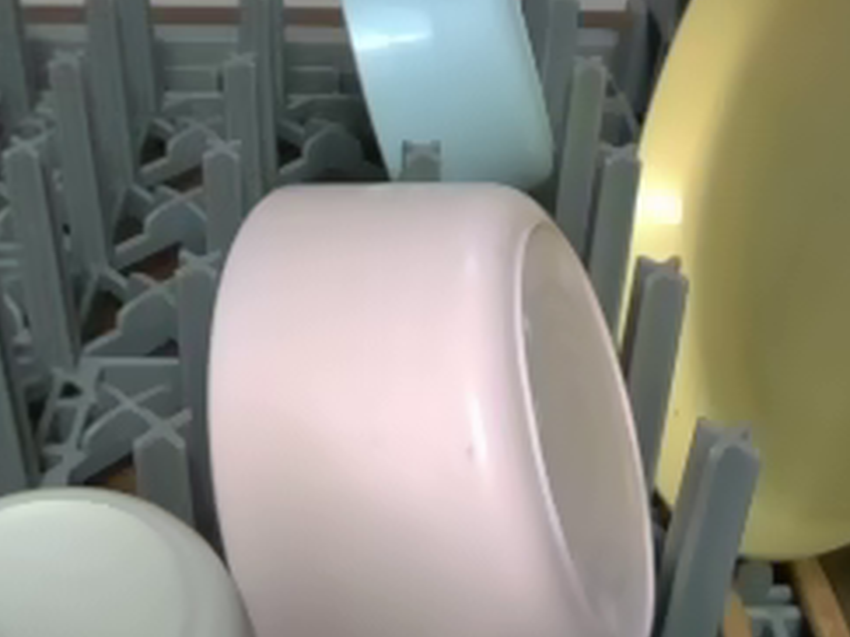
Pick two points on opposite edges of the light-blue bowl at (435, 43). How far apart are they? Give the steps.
True size ≈ 5.0 cm
Edges: (359, 65), (524, 19)
Size in pixels = √((524 - 359)² + (65 - 19)²) = 171 px
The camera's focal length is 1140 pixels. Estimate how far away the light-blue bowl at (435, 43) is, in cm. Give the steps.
Depth = focal length × true size / size in pixels = 1140 × 5.0 / 171 = 33.3 cm
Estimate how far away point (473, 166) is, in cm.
32.9
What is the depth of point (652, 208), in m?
0.341
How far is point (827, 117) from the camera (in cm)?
29.3
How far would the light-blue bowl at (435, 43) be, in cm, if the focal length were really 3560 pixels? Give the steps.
Depth = focal length × true size / size in pixels = 3560 × 5.0 / 171 = 104.1 cm
